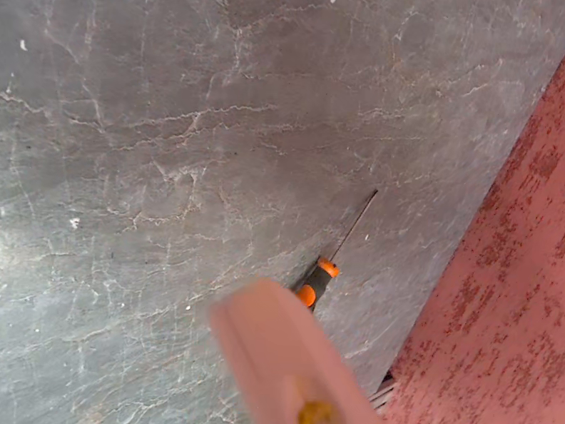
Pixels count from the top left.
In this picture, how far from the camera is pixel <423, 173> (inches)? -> Around 19.0 in.
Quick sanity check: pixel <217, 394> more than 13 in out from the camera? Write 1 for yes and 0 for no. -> 1
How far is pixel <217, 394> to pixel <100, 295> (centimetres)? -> Around 18.2 cm.
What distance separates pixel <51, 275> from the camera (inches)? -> Around 9.1 in.
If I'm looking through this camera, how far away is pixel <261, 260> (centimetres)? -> Around 35.5 cm.
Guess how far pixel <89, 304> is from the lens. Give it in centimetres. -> Around 25.8 cm.
